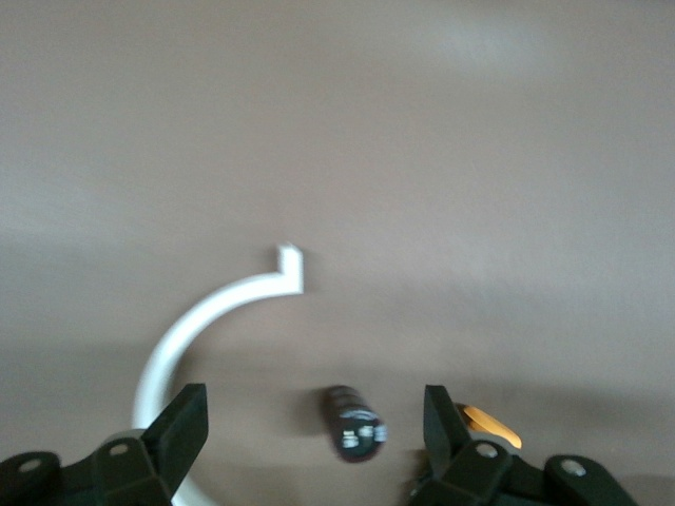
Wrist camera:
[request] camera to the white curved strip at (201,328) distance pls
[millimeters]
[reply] ~227 millimeters.
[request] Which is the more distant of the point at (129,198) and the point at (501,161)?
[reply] The point at (501,161).
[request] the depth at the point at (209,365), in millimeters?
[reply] ~240 millimeters.
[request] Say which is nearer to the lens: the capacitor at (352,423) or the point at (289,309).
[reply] The capacitor at (352,423).
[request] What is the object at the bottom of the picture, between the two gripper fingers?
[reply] A small dark cylinder with pale markings
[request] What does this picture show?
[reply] It shows a close view from a gripper with two black fingers over a greyish surface holding a few small items, including a curved white piece.
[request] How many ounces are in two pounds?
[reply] There are 32 ounces in two pounds.
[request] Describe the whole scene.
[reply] A few objects rest on a plain greyish-beige surface, seen between two black gripper fingers at the bottom of the view. There is a curved white strip on the left, a small dark cylinder with pale markings near the middle, and a yellow-orange object partly hidden behind the right finger. The upper part of the surface is empty.
